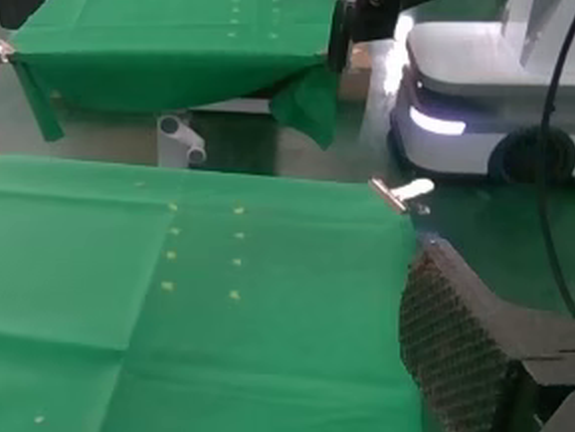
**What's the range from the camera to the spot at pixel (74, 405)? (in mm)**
The depth is 753 mm.

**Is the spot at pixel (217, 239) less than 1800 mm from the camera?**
Yep.

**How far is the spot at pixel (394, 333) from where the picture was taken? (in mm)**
It's about 912 mm away.

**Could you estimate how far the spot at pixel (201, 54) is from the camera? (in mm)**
Roughly 1521 mm.

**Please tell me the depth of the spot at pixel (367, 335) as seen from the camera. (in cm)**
Estimated at 90.1 cm.

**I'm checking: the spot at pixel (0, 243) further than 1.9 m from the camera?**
Nope.

